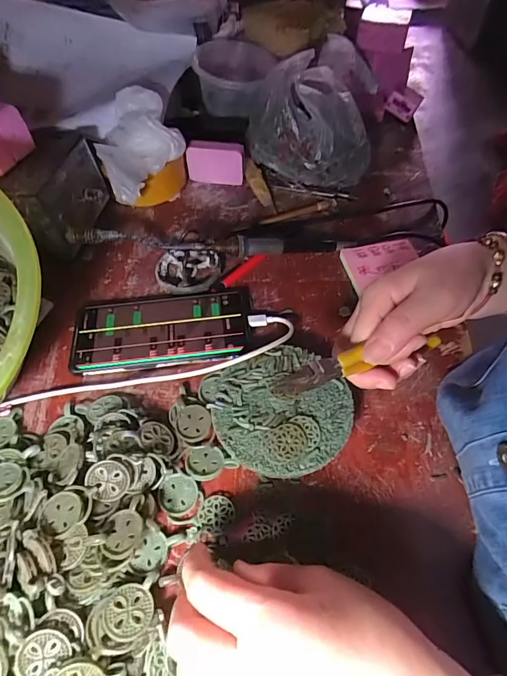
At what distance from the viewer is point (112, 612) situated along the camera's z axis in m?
0.248

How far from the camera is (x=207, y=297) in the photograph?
0.413 m

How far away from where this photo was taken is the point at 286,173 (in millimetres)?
527

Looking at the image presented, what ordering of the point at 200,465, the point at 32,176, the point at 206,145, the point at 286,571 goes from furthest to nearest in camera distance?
1. the point at 206,145
2. the point at 32,176
3. the point at 200,465
4. the point at 286,571

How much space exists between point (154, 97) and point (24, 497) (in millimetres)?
444

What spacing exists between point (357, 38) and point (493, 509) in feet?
2.275

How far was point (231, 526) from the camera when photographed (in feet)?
0.955

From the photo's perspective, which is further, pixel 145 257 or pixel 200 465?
pixel 145 257

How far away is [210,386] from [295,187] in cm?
31.5

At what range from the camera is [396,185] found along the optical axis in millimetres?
546

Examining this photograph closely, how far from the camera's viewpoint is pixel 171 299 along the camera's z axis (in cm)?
41.3

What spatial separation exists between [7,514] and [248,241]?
1.012 feet

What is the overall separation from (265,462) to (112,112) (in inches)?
17.98

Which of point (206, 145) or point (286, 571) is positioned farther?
point (206, 145)

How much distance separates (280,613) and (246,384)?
0.173 meters

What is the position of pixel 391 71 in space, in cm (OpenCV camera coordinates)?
(22.6, -43.7, 67.4)

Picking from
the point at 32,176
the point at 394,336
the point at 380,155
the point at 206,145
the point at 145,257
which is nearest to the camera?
the point at 394,336

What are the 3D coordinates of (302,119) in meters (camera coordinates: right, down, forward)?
(0.060, -0.269, 0.506)

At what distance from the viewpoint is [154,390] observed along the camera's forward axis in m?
0.360

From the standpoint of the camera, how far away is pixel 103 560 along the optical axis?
262 millimetres

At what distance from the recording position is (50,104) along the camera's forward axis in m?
0.585

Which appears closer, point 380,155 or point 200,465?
point 200,465

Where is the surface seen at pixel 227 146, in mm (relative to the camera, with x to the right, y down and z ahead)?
(-33, -241, 516)
